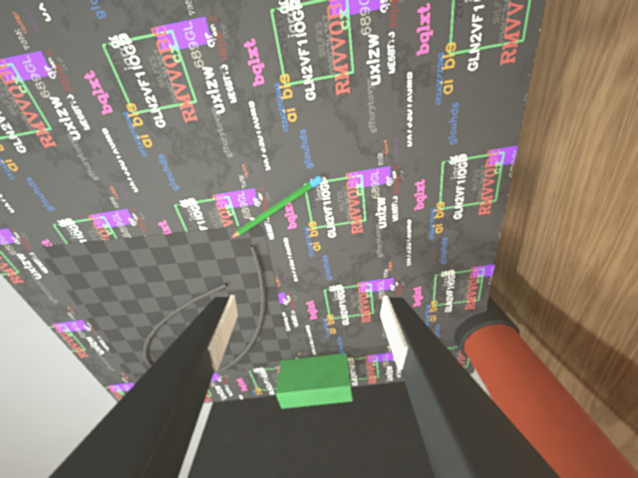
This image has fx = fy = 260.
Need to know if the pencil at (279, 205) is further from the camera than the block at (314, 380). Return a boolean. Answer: False
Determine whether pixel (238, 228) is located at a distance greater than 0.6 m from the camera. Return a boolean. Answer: False
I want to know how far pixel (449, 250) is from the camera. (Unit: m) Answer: 0.342 m.
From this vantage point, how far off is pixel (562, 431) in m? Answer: 0.252 m.
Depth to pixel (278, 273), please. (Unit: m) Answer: 0.356 m.
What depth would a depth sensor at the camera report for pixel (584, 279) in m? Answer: 0.325 m.
